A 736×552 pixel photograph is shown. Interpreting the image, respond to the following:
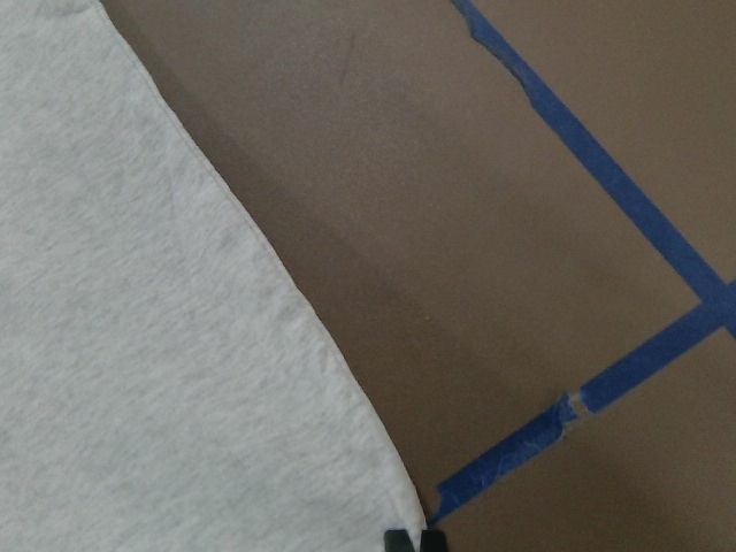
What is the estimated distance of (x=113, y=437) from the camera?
0.21 meters

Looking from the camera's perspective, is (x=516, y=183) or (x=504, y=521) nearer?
(x=504, y=521)

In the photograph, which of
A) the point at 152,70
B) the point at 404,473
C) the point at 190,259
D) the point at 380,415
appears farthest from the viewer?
the point at 152,70

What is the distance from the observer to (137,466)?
7.94 inches

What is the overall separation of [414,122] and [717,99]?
4.42 inches

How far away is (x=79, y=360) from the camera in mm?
217

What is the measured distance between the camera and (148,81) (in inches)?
9.66

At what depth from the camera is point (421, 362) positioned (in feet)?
0.65

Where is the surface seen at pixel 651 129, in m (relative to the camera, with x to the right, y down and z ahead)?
(0.105, -0.054, 0.198)

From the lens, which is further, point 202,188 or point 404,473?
point 202,188

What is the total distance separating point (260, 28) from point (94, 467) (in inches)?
7.78

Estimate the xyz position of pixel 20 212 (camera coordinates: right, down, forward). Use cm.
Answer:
(-15.9, -2.8, 24.2)

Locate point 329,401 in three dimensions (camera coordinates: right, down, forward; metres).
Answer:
(-0.014, 0.044, 0.185)

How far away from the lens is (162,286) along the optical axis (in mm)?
220

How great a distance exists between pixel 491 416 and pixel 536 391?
18mm

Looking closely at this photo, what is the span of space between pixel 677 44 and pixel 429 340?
5.84 inches

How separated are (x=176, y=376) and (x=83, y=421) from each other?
4.2 centimetres

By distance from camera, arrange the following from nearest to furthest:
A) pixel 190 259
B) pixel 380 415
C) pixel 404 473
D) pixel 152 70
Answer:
pixel 404 473 → pixel 380 415 → pixel 190 259 → pixel 152 70

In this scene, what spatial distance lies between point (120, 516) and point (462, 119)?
202 mm

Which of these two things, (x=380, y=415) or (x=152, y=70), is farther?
(x=152, y=70)

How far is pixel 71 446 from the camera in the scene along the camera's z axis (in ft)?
0.68

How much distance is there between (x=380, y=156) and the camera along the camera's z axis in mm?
217

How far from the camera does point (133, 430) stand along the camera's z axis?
206mm
